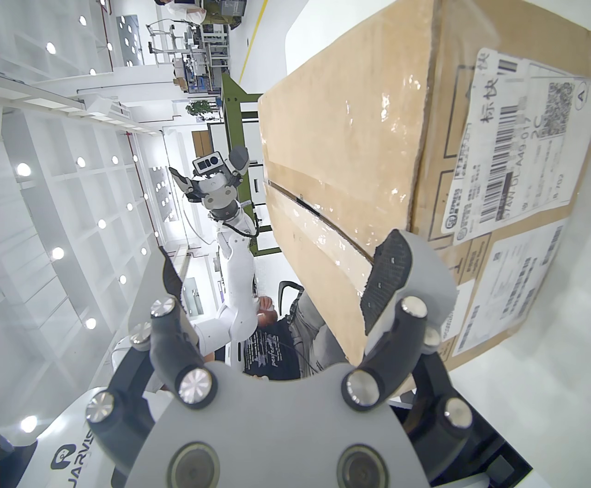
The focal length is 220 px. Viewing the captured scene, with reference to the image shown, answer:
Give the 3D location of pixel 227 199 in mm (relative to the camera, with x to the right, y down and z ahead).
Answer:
(-123, -72, 453)

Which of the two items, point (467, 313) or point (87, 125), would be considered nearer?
point (467, 313)

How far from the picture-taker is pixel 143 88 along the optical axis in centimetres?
508.4

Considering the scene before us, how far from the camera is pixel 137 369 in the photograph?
0.07 meters

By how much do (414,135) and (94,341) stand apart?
6055mm

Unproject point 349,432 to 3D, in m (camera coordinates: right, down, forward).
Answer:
(0.015, 0.045, 0.047)

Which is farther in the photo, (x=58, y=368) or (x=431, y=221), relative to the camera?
(x=58, y=368)

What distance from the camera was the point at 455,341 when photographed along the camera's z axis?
5.45 inches

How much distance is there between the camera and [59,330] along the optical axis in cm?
357.1

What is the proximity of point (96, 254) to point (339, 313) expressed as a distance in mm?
6202

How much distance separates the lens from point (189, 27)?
4334 millimetres

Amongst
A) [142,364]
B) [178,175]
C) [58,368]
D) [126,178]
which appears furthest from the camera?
[126,178]

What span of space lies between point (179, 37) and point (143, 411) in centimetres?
684.4

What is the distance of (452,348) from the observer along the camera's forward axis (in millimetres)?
141

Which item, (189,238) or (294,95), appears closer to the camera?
(294,95)

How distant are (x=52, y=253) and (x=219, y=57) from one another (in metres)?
5.11

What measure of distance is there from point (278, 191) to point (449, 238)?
228mm

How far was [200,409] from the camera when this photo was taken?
51mm

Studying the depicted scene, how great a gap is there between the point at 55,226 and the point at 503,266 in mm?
5871

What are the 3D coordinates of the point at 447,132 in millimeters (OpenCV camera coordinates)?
(60, -38, 77)

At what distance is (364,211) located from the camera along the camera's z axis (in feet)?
0.40

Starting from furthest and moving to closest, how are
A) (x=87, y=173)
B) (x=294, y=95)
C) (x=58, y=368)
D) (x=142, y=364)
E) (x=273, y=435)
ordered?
(x=87, y=173) → (x=58, y=368) → (x=294, y=95) → (x=142, y=364) → (x=273, y=435)

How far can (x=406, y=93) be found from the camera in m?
0.08
